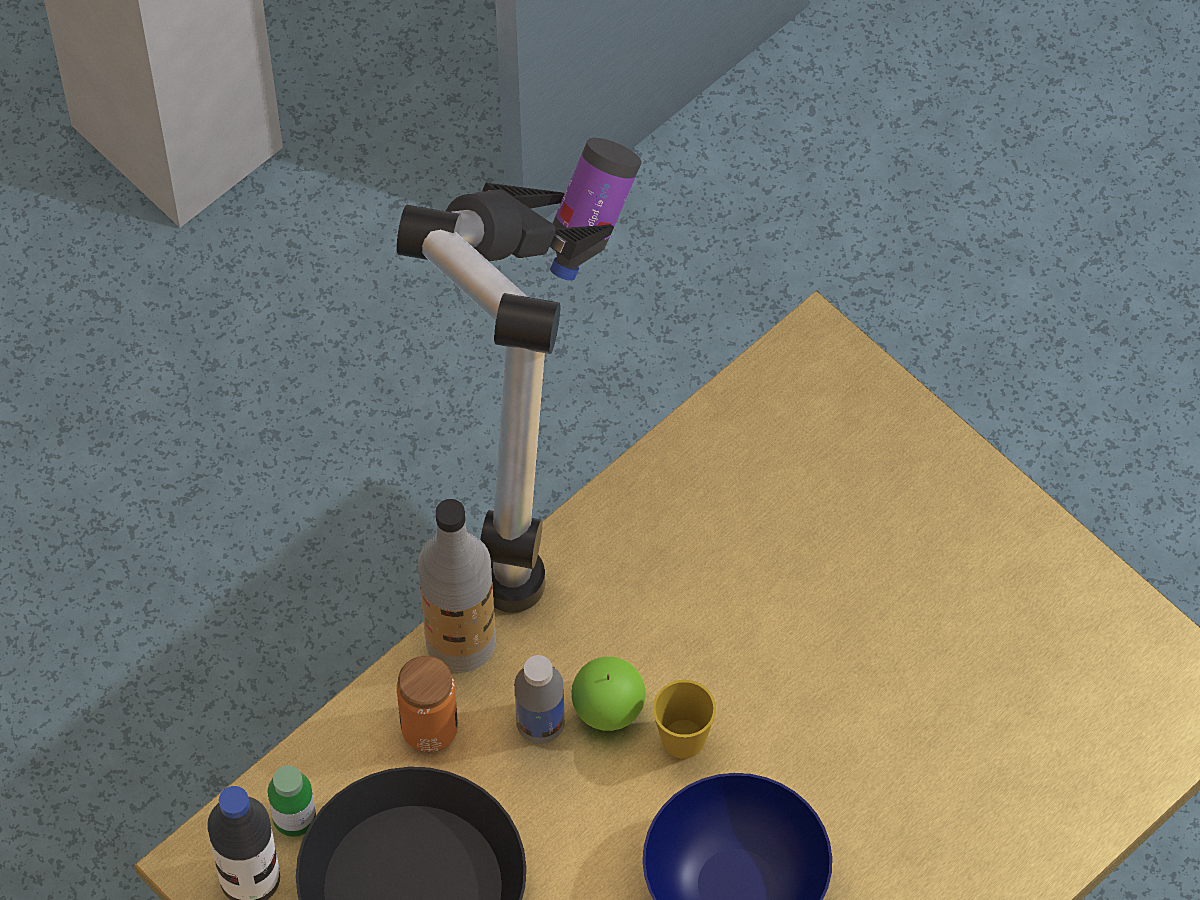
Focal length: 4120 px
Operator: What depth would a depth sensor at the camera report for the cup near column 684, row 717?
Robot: Estimated at 4.40 m.
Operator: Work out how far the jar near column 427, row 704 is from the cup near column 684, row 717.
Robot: approx 0.29 m
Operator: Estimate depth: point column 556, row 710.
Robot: Looks like 4.34 m.
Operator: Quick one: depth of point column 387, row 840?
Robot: About 4.34 m from the camera.
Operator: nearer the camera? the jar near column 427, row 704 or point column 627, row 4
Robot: That would be the jar near column 427, row 704.
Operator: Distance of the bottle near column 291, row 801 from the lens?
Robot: Estimated at 4.28 m.
